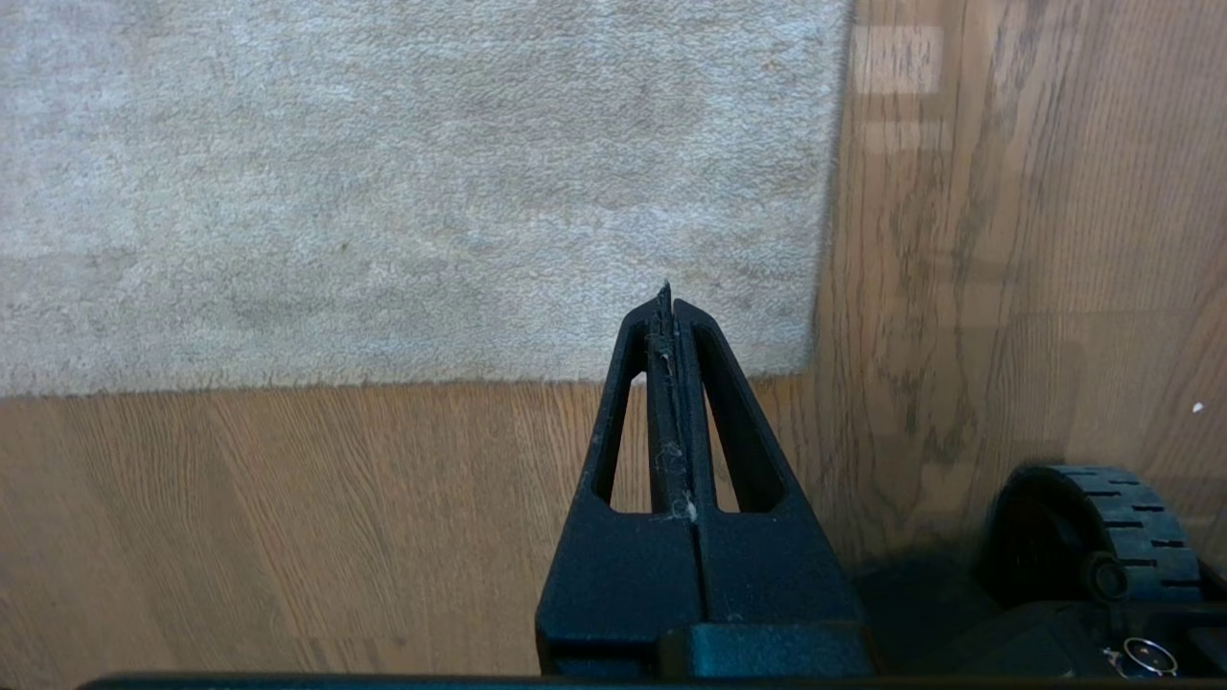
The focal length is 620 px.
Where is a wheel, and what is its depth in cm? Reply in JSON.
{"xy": [1076, 514], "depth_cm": 43.6}
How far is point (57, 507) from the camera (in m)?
0.582
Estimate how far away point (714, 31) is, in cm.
38.4
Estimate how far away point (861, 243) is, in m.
0.447
